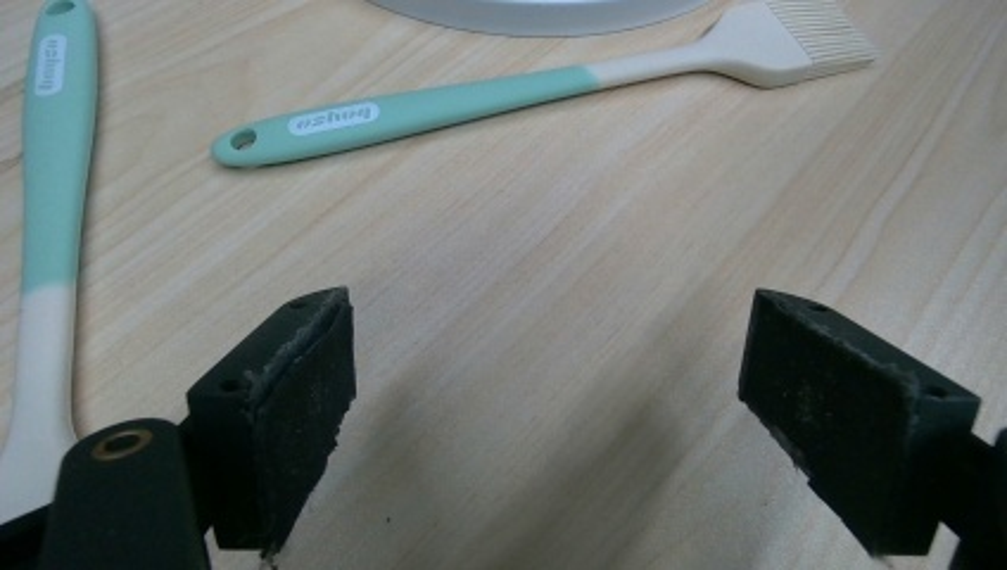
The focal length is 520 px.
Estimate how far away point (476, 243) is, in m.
0.133
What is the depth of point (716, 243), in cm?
13.6
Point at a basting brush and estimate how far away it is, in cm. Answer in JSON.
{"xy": [535, 91], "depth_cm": 14.9}
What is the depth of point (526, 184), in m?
0.142
